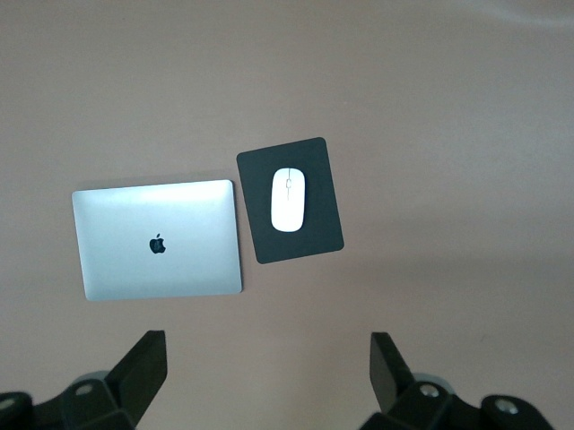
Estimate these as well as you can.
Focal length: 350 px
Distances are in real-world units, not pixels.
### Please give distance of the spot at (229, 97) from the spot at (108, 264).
38.6 cm

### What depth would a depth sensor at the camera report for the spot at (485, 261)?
63.4 cm

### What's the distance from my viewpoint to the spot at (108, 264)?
65.5 cm

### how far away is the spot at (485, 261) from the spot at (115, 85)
74.9 cm

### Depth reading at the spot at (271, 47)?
61.0 cm

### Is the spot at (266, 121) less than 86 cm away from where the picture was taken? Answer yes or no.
yes

